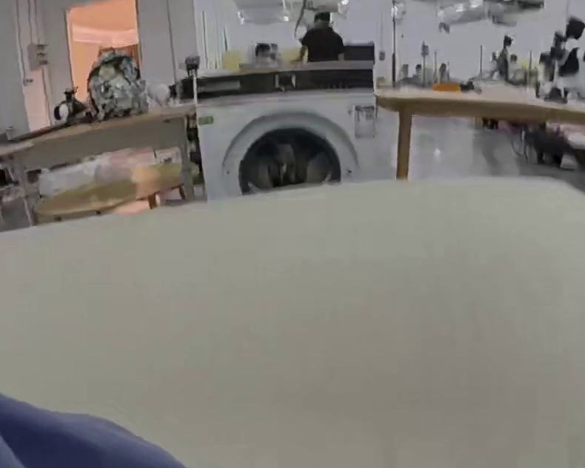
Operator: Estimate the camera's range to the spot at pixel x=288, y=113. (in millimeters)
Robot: Roughly 1355 millimeters.
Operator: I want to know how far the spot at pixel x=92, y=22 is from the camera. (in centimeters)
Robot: The camera is 563 centimeters from the spot at pixel x=92, y=22.
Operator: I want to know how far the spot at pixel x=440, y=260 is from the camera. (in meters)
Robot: It's roughly 0.56 meters from the lens.
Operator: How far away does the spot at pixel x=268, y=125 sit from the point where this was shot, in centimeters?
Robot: The spot at pixel x=268, y=125 sits about 137 centimeters away.
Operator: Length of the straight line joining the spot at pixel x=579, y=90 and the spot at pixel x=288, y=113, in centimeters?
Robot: They're about 358 centimeters apart.
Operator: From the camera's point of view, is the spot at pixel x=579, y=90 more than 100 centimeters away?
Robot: Yes
